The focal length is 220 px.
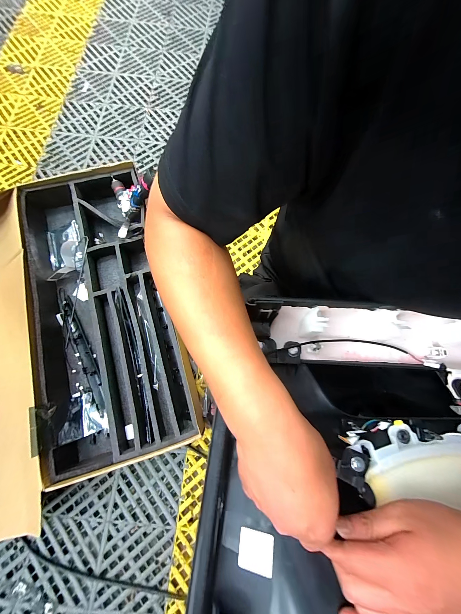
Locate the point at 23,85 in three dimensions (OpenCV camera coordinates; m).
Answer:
(-1.026, -1.100, 1.082)

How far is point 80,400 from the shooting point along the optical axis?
27.27 inches

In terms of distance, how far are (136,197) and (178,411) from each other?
2.377 feet

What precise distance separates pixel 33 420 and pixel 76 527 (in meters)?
0.356

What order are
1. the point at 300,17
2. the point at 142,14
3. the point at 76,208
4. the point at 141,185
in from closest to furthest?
the point at 300,17 → the point at 141,185 → the point at 76,208 → the point at 142,14

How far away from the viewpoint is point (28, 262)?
0.714m

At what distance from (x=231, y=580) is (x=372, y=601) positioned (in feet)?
0.452

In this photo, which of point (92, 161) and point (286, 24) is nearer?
point (286, 24)

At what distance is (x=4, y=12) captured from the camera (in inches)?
48.80

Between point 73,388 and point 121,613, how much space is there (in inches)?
24.63

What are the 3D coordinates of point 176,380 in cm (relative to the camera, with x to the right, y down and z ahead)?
(-16.2, 22.1, 65.8)

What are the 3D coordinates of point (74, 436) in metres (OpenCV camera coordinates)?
(-0.457, 0.382, 0.642)

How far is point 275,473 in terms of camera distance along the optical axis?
16.8cm

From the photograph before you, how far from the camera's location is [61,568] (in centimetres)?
61.5

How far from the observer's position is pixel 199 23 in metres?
1.224

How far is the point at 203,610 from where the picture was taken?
0.709ft

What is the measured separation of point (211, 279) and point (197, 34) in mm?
1776

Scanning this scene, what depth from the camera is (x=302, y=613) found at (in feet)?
0.747

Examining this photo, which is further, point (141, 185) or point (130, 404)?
point (141, 185)

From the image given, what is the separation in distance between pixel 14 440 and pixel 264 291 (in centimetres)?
86.9

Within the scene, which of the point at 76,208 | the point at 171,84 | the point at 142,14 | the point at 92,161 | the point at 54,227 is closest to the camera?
the point at 76,208

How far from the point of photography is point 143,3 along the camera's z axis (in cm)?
124.9

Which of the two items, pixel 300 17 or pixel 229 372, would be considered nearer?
pixel 300 17
